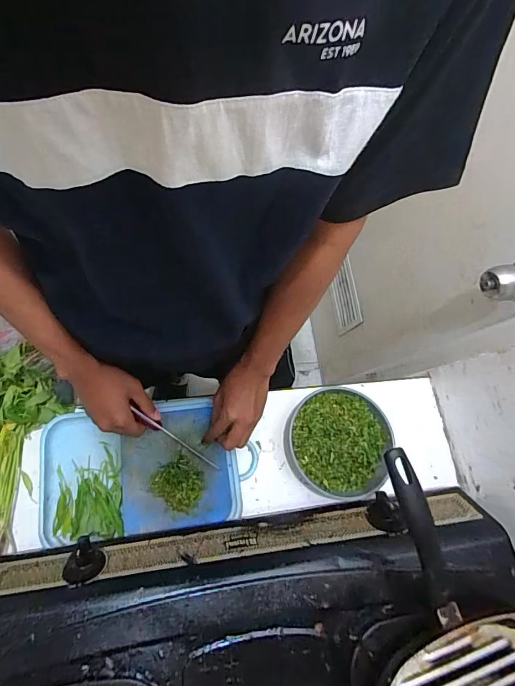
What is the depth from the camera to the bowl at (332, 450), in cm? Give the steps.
Edge pixels: (338, 387), (338, 499)
Physical size parallel to the image plane ≈ 17.8 cm
Size in pixels = 499 − 387 = 112 px
Focal length ≈ 380 px
Distance = focal length × physical size ÷ size in pixels = 380 × 17.8 ÷ 112 = 60.4 cm
